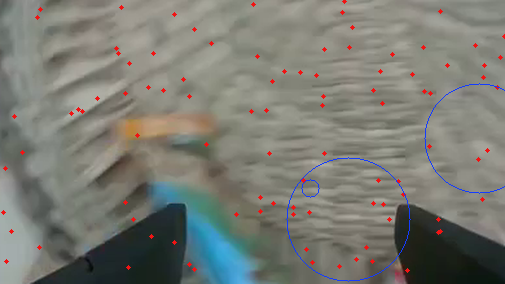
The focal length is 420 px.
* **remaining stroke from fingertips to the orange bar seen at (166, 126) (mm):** 88
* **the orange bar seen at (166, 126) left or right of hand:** left
